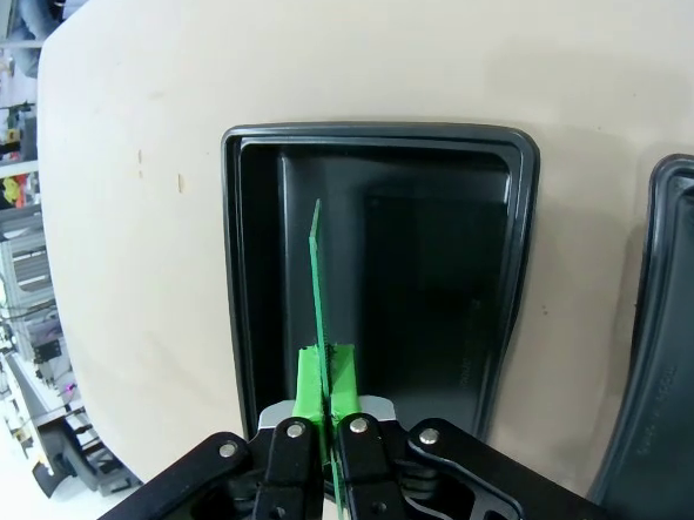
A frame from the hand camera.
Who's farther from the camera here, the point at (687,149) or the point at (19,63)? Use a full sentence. Checking the point at (687,149) against the point at (19,63), the farther from the camera turns out to be the point at (19,63).
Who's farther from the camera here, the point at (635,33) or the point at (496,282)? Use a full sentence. Checking the point at (635,33) against the point at (496,282), the farther from the camera turns out to be the point at (496,282).
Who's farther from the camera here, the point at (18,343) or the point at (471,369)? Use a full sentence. Checking the point at (18,343) against the point at (471,369), the farther from the camera turns out to be the point at (18,343).
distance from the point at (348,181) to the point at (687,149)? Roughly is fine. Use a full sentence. Taking depth into account, the point at (348,181) and the point at (687,149) are 0.14 metres apart.
